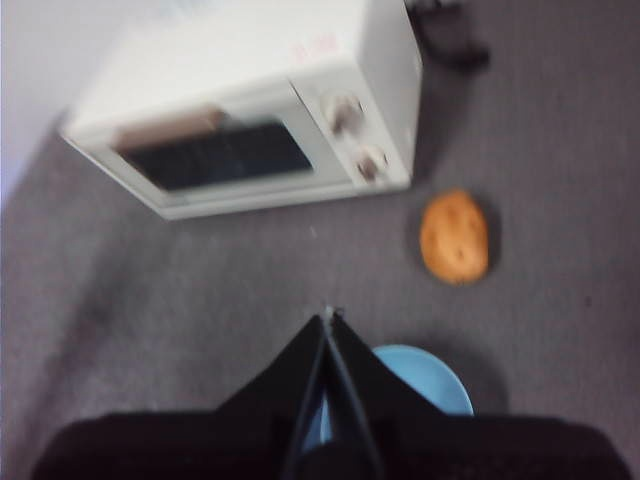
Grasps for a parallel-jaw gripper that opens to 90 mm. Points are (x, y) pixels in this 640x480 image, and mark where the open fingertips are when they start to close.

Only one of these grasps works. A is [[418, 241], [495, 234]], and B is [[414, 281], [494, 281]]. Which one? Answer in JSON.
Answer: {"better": "A", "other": "slips"}

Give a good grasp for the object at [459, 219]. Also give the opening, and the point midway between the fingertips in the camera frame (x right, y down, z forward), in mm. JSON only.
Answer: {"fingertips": [[414, 243], [499, 237]], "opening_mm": 80, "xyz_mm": [123, 2, 436]}

